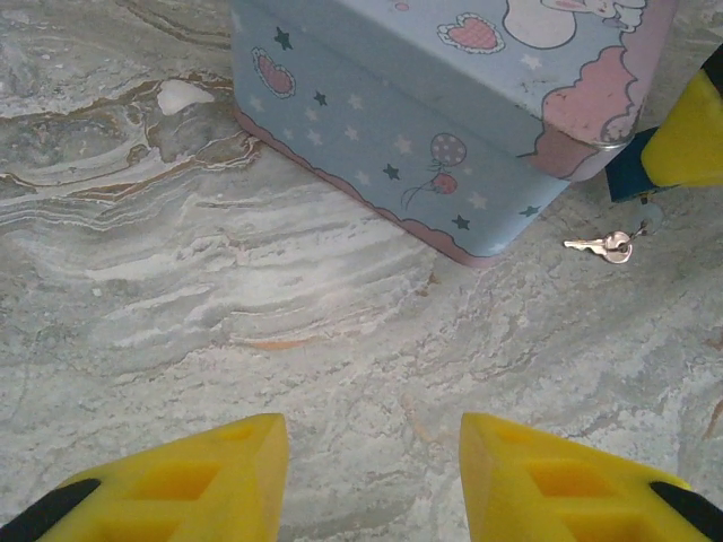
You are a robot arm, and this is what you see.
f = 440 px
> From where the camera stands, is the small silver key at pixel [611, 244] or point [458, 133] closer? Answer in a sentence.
Point [458, 133] is nearer.
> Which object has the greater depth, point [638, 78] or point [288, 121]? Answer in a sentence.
Point [288, 121] is farther.
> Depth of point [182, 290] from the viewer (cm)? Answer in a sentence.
I'd say 14.8 cm.
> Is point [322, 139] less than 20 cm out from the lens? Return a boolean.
True
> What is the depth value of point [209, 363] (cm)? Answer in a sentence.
The depth is 14.0 cm.
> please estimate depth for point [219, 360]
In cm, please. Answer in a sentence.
The camera is 14.1 cm from point [219, 360].
